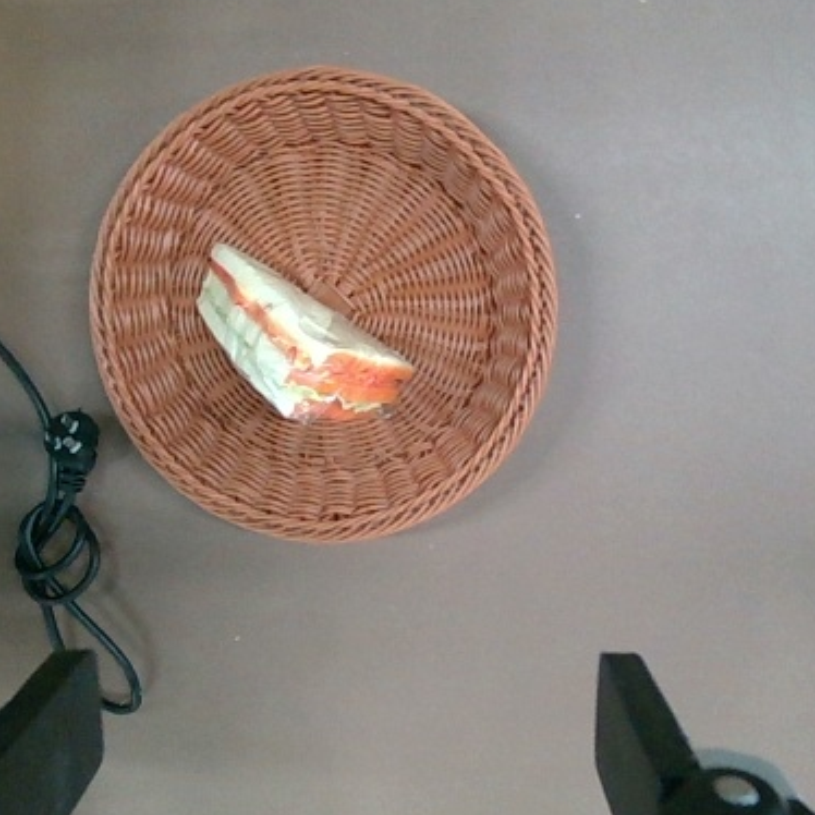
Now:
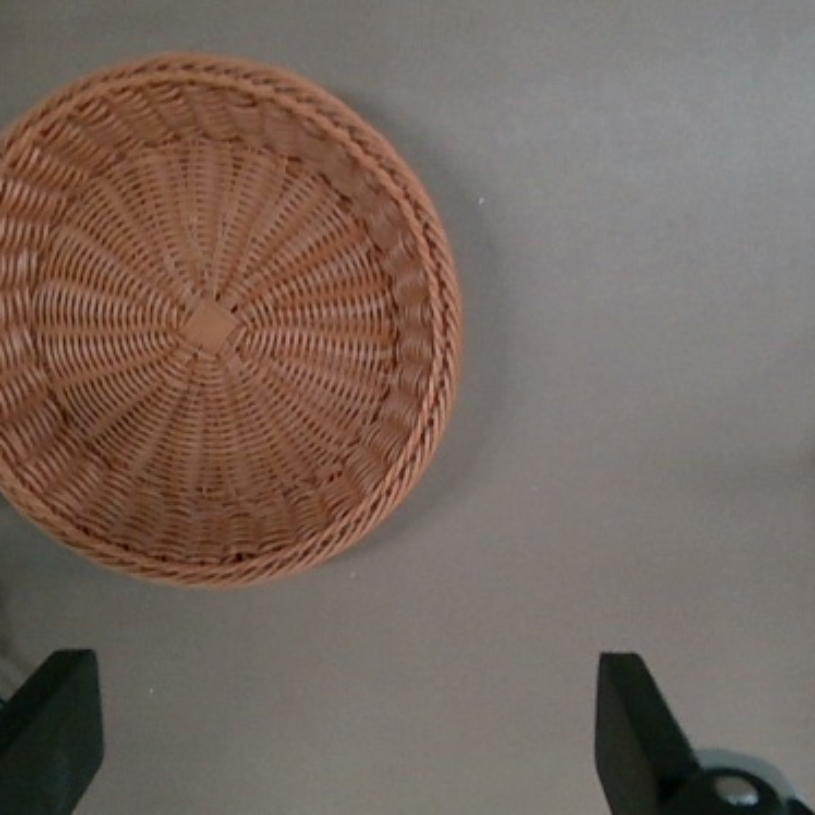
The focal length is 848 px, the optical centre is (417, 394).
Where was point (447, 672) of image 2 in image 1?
[509, 644]
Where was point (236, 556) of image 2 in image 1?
[333, 516]
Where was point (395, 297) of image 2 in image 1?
[495, 295]
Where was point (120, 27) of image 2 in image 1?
[273, 40]
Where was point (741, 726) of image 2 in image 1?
[779, 721]
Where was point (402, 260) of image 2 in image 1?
[505, 262]
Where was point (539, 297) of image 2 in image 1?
[623, 306]
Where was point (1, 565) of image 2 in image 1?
[115, 510]
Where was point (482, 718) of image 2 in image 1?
[537, 690]
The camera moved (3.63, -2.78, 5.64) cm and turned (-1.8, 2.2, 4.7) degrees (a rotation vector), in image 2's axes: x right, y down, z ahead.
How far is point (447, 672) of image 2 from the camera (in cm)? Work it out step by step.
In image 1: (509, 644)
Lens distortion: small
Corrected for the turn = (509, 644) rotated by (1.8, -2.2, -4.7) degrees = (494, 608)
Parallax in y = 608 - 672 = -64 px
Pixels from centre = 608 - 394 = 214 px
Depth = (focal length × move down - pixels from centre × move ahead) / parallax = (848 × (-2.78) - 214 × 5.64) / (-64) = (-2357.44 - 1206.96) / (-64) = -3564.4 / (-64) = 55.7 cm
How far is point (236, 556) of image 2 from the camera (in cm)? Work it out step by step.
In image 1: (333, 516)
Lens distortion: small
Corrected for the turn = (333, 516) rotated by (1.8, -2.2, -4.7) degrees = (310, 497)
Parallax in x = 310 - 236 = 74 px
Pixels from centre = 310 - 417 = -107 px
Depth = (focal length × move right - pixels from centre × move ahead) / parallax = (848 × 3.63 - (-107) × 5.64) / 74 = (3078.24 - (-603.48)) / 74 = 3681.72 / 74 = 49.8 cm
